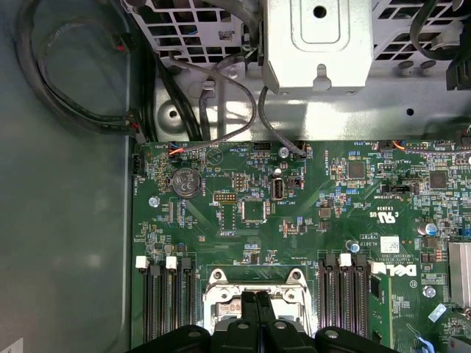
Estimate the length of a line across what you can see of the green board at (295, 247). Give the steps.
Physical span ≈ 22.5 cm
Opposite edges: (132, 247), (447, 247)
Span in the image = 447 - 132 = 315 px
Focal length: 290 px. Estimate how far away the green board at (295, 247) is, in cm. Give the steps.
Depth = focal length * physical span / span in the image = 290 * 22.5 / 315 = 20.7 cm
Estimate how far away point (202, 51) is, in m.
0.205
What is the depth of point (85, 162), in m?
0.157
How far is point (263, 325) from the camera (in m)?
0.112
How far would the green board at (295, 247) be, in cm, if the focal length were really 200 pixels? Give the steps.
Depth = focal length * physical span / span in the image = 200 * 22.5 / 315 = 14.3 cm
